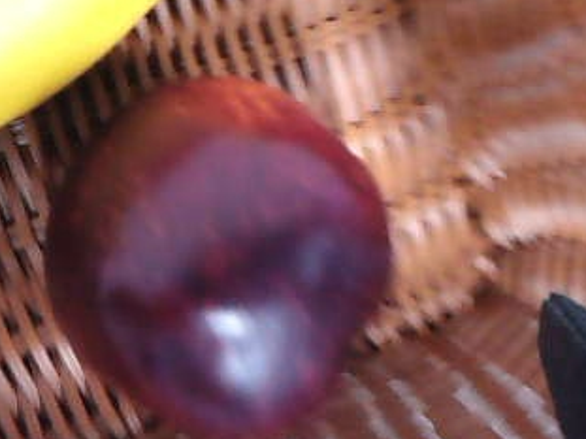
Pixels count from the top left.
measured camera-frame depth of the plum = 13.1 centimeters.
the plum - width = 5.6 centimeters.
